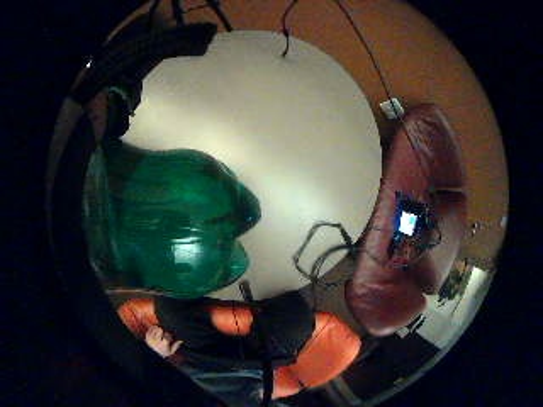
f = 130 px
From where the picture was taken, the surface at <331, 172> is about 0.33 m away.
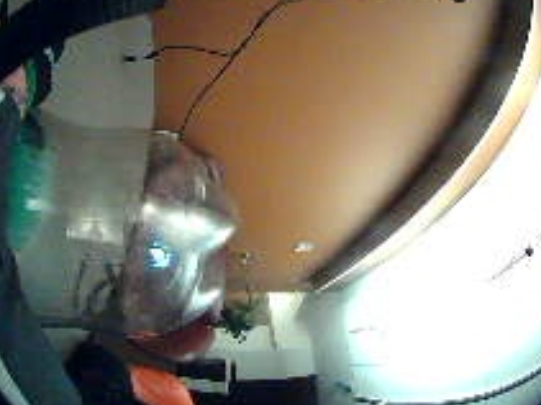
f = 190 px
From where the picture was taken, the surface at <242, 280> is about 2.27 m away.
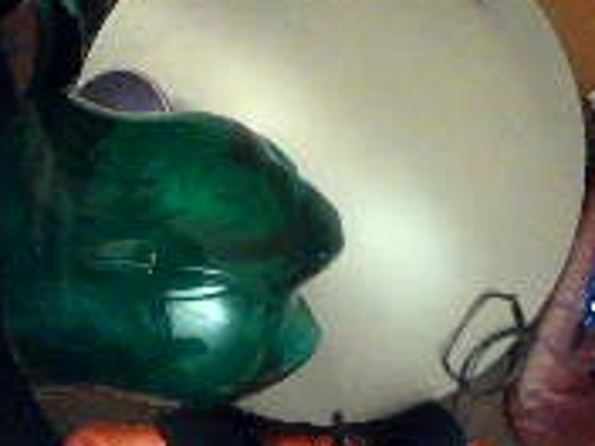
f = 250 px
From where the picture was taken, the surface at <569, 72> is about 0.27 m away.
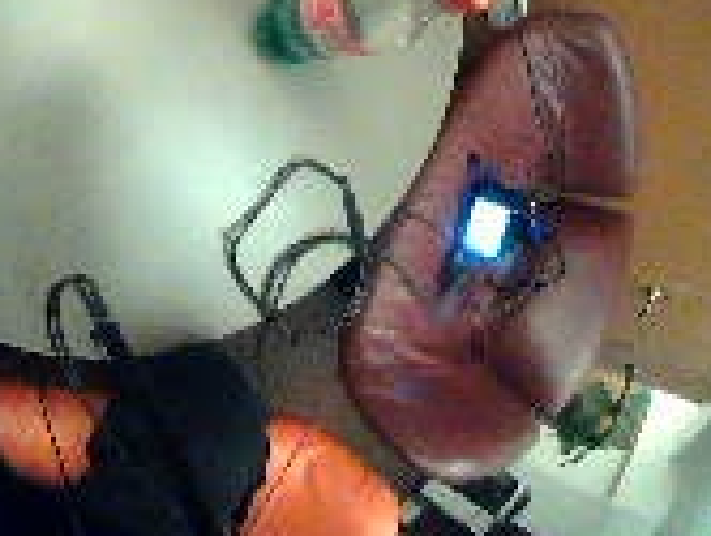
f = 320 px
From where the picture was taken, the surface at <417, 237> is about 0.53 m away.
